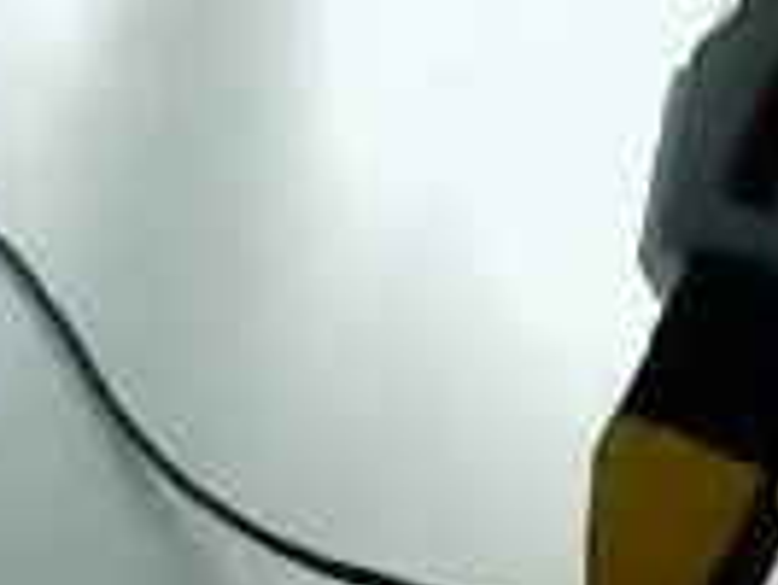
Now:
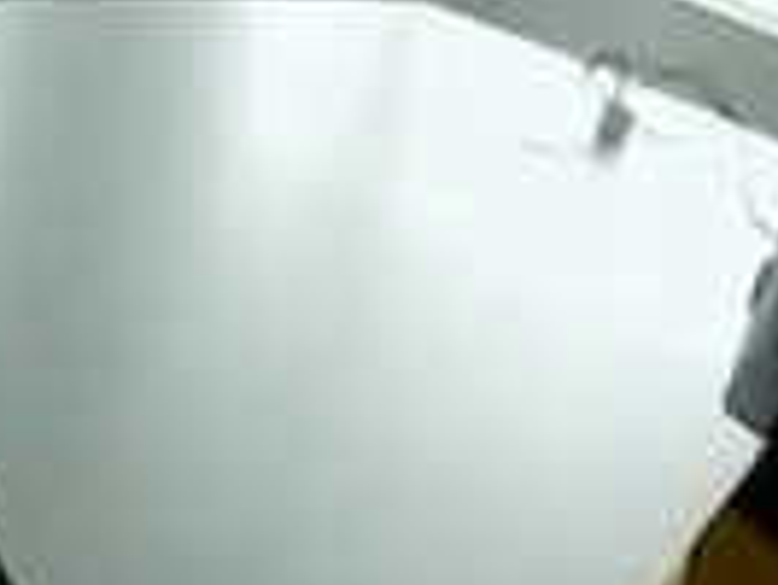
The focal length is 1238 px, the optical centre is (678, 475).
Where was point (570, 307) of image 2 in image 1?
hidden
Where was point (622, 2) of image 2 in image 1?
out of view
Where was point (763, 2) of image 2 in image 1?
out of view
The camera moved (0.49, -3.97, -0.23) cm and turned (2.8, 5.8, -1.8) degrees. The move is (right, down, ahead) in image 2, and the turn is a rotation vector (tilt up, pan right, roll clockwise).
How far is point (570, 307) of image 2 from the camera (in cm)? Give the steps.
In image 1: hidden, so can't triangulate
Estimated depth ≈ 89.1 cm
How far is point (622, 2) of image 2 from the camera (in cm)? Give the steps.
In image 1: out of view, so can't triangulate
Estimated depth ≈ 244.1 cm
